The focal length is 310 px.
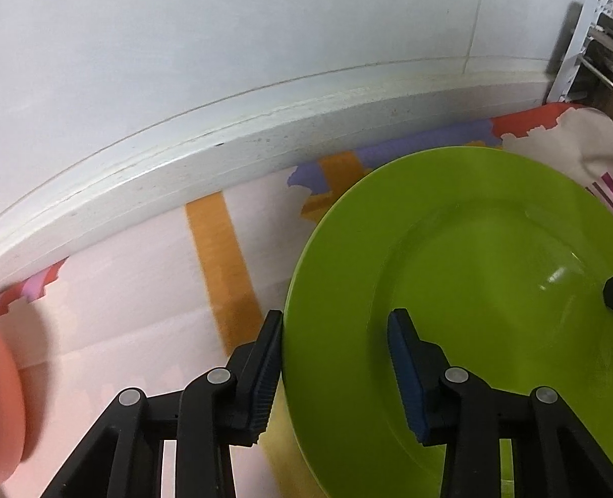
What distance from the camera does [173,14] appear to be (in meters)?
0.108

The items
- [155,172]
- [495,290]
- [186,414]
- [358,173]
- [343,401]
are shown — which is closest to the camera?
[186,414]

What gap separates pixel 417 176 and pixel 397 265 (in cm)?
4.9

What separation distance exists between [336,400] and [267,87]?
0.164 metres

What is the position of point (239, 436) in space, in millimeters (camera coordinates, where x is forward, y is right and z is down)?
(71, -19, 50)

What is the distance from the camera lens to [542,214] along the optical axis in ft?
0.469

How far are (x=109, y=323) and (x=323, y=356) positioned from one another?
128 millimetres

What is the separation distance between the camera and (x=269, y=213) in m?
0.177

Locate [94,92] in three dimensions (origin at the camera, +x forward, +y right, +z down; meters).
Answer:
(0.120, -0.115, -0.080)

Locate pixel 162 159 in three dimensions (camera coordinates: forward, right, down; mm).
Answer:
(161, -85, -51)

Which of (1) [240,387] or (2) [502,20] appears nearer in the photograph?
(1) [240,387]

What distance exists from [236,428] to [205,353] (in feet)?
0.266

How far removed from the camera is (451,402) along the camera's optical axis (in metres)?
0.071

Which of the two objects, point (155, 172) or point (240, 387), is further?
point (155, 172)

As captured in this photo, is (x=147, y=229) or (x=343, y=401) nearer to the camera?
(x=343, y=401)

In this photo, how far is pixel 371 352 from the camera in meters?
0.113

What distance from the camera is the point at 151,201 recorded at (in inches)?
6.76

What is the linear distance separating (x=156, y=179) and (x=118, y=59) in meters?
0.074

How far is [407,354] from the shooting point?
0.296 ft

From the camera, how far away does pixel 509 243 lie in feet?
0.479

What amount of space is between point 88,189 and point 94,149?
2.6 centimetres

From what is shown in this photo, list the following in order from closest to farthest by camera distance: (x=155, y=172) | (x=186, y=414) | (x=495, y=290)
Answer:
(x=186, y=414)
(x=495, y=290)
(x=155, y=172)

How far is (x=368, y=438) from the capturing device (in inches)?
3.76
